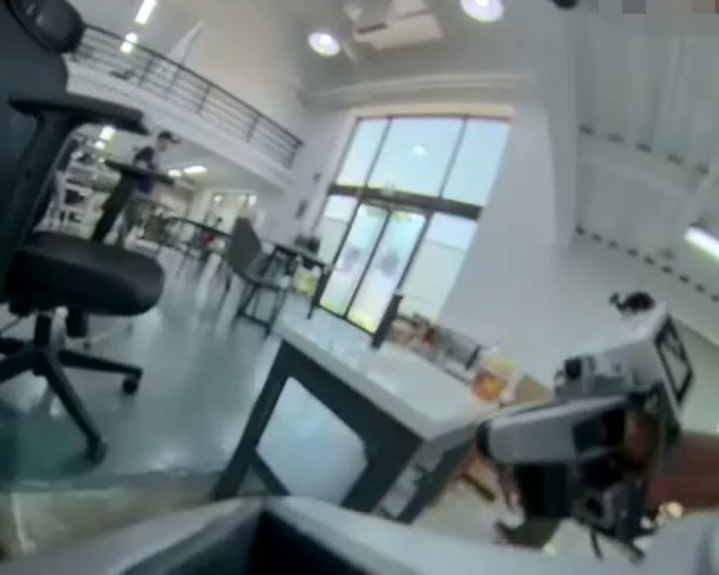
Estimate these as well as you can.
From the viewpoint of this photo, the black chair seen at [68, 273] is 35.0 centimeters away.
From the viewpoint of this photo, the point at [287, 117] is 624.7 centimeters away.
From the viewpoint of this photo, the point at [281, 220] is 640.7 centimeters away.
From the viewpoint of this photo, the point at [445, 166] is 523.7 centimeters away.
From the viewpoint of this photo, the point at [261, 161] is 601.0 centimeters away.
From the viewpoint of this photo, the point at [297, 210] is 629.9 centimeters away.
